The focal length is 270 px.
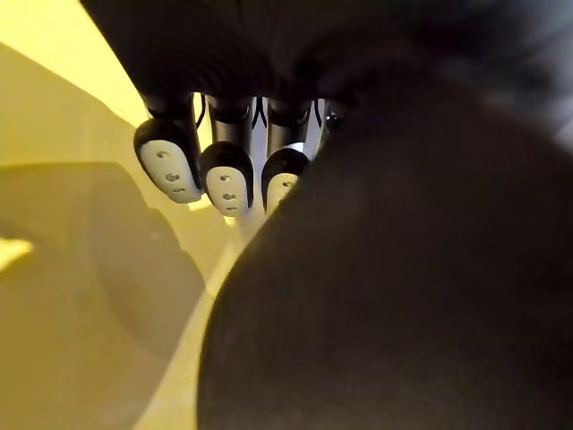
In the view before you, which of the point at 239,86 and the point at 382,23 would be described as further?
the point at 239,86

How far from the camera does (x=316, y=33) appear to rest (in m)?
0.052

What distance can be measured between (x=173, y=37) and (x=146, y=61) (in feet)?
0.041

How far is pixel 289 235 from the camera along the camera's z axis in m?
0.068

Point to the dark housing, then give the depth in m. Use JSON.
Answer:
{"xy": [403, 295], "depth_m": 0.050}

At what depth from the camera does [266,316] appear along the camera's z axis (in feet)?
0.204

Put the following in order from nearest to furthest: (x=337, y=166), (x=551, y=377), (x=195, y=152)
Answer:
(x=551, y=377), (x=337, y=166), (x=195, y=152)

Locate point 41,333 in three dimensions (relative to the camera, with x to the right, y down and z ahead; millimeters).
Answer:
(-132, 57, 142)

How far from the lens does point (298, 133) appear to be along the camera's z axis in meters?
0.104

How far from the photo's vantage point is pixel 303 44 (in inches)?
2.16

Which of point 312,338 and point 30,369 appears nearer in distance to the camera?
point 312,338

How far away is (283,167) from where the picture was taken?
4.15 inches

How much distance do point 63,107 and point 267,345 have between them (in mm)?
183

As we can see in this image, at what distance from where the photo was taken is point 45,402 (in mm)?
134

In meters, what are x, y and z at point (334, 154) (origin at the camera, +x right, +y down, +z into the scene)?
(0.010, -0.018, 0.070)

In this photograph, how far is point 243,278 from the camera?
0.070 m

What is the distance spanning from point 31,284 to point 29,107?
0.095m

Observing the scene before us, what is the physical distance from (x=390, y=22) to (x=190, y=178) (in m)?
0.088
